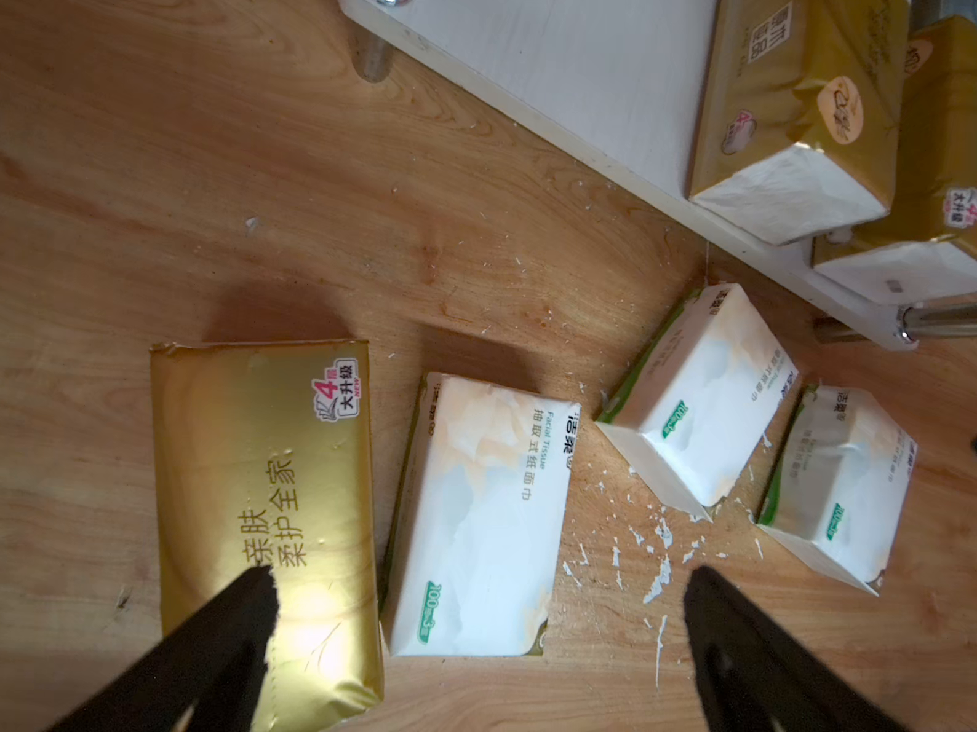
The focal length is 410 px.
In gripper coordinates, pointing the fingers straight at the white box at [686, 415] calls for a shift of 139 mm right and 68 mm down.
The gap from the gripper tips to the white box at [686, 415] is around 222 mm.
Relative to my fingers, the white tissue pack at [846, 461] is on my right.
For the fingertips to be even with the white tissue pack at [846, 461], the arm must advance 194 mm.
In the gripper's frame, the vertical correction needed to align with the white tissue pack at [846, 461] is 134 mm down.
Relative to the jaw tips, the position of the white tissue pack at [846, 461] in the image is higher.
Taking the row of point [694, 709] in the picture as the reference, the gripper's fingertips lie above it.
